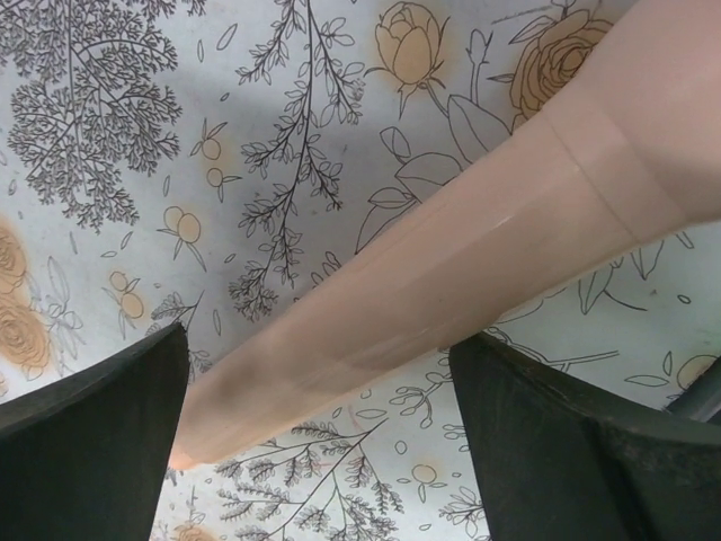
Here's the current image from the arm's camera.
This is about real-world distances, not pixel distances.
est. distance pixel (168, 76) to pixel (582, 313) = 140 mm
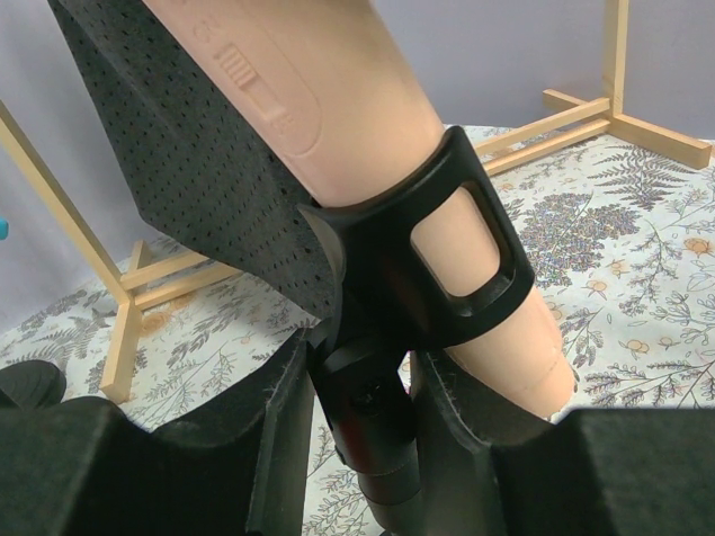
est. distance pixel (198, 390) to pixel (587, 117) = 523 mm
